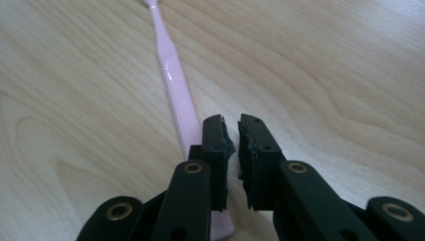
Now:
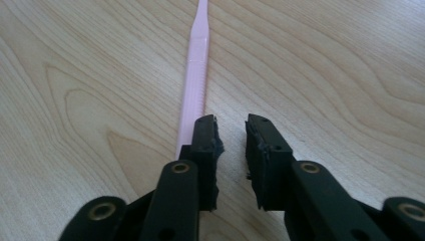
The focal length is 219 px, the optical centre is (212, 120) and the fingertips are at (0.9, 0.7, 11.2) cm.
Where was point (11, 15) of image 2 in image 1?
out of view
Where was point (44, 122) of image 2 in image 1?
out of view
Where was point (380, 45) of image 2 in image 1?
[333, 64]
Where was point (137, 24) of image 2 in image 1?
[94, 48]
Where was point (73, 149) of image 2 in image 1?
[22, 181]
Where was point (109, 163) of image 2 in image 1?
[58, 195]
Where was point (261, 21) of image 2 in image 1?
[217, 42]
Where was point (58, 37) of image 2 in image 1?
[13, 62]
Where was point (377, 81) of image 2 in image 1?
[329, 102]
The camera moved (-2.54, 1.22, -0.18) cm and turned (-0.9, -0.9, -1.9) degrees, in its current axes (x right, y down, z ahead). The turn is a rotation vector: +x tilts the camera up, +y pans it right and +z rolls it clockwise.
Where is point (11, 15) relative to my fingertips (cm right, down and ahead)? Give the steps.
Same point in image 1: out of view, so can't triangulate
Depth by eye ≈ 16.7 cm
Right of the camera = (x - centre x) × depth / focal length = (11 - 212) × 16.7 / 219 = -15.3 cm
Down from the camera = (y - centre y) × depth / focal length = (15 - 120) × 16.7 / 219 = -8.0 cm
From the fingertips = (right, down, depth) - fingertips = (-15.3, -8.0, 16.7) - (0.9, 0.7, 11.2) = (-16.2, -8.7, 5.5) cm
If I closed now, would that point be between the fingertips? no
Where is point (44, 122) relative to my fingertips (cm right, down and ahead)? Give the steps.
Same point in image 1: out of view, so can't triangulate
Depth by eye ≈ 13.3 cm
Right of the camera = (x - centre x) × depth / focal length = (44 - 212) × 13.3 / 219 = -10.2 cm
Down from the camera = (y - centre y) × depth / focal length = (122 - 120) × 13.3 / 219 = 0.1 cm
From the fingertips = (right, down, depth) - fingertips = (-10.2, 0.1, 13.3) - (0.9, 0.7, 11.2) = (-11.1, -0.6, 2.1) cm
If I closed now, would that point be between the fingertips? no
